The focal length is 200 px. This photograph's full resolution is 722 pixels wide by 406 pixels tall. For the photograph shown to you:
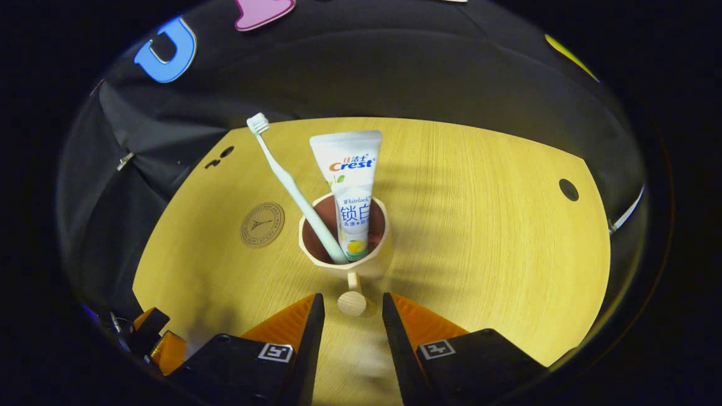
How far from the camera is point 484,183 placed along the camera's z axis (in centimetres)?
25.3

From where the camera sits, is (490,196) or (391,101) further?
(391,101)

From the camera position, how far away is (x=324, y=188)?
1.025 feet

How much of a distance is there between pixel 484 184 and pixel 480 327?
21.7cm

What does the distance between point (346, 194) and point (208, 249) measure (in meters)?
0.331

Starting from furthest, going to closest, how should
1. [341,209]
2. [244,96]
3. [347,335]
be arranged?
1. [244,96]
2. [347,335]
3. [341,209]

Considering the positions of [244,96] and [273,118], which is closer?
[244,96]

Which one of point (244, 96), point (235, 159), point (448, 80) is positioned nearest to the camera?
point (448, 80)

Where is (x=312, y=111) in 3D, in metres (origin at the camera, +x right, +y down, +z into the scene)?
(-0.113, -0.249, 0.421)

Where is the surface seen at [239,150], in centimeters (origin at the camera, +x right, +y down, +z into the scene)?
(-35.0, -17.8, 48.3)

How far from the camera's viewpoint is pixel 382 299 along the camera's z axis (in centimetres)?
19.1

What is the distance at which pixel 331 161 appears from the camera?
126mm

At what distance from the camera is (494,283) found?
6.66 inches

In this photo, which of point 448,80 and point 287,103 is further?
point 287,103

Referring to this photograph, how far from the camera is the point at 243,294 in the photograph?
21.9 centimetres

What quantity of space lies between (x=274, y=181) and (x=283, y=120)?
259mm

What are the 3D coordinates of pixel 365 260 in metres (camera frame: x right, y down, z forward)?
(0.003, 0.045, 0.132)

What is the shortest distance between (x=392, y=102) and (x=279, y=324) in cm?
41.0

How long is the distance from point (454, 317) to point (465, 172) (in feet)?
0.746

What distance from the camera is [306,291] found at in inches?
8.36

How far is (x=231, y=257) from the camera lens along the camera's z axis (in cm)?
26.5

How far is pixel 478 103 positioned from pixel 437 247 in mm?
294

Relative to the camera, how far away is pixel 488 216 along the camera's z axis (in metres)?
0.222
